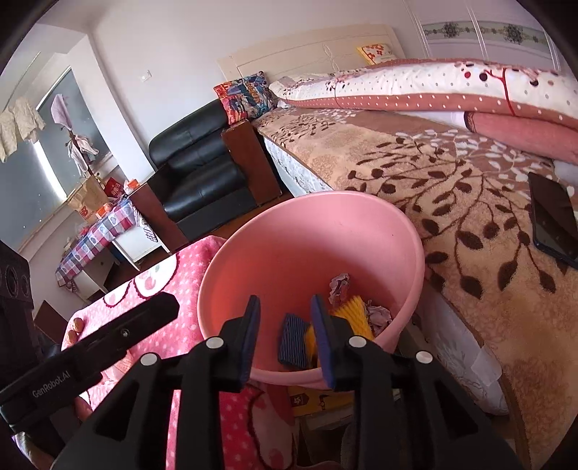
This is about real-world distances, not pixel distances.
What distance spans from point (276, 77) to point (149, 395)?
1.948 metres

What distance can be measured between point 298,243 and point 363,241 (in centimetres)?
8.9

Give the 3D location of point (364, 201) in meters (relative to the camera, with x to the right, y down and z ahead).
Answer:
(0.086, -0.050, 0.236)

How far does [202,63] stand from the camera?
4.211ft

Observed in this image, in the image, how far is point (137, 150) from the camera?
58.81 inches

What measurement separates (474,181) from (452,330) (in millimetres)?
180

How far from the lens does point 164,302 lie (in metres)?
0.112

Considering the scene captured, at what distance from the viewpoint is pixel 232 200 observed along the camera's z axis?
4.406 ft

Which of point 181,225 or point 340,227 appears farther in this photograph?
point 181,225

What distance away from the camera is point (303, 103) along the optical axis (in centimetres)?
94.9

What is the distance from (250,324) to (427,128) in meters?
0.462

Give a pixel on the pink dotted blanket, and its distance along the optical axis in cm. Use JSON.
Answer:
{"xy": [173, 282], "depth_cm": 30.8}

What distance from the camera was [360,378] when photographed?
0.062 metres

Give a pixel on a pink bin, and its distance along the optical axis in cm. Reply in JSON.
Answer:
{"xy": [361, 231], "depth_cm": 26.6}

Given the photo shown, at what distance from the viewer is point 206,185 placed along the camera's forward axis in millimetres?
1257

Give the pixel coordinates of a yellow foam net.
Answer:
(356, 311)

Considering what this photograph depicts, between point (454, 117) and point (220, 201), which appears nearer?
point (454, 117)

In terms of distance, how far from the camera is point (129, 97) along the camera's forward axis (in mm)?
1265

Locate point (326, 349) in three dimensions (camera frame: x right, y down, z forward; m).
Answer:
(0.015, 0.040, 0.079)

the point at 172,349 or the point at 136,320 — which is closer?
the point at 136,320
